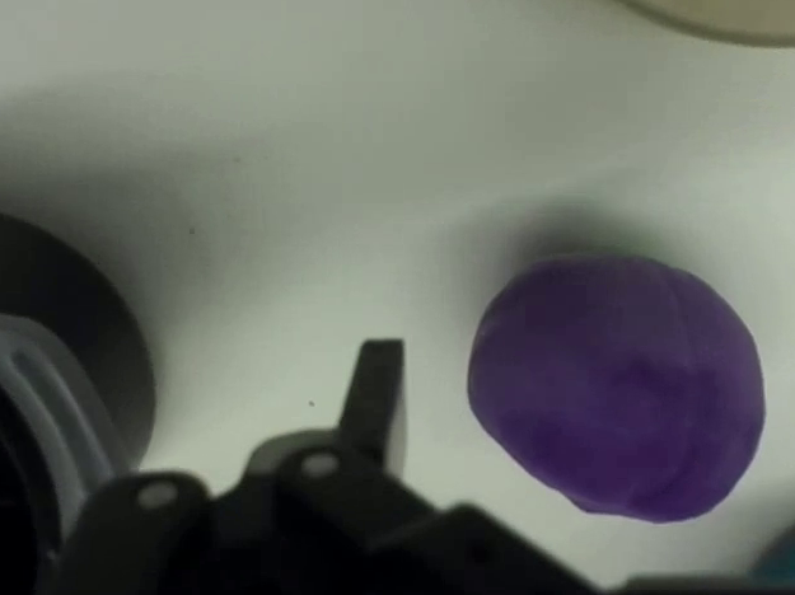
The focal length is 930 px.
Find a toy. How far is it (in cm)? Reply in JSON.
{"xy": [617, 387], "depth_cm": 22.0}
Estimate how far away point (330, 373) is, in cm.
29.3
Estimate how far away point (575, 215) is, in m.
0.277
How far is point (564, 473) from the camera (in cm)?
22.6
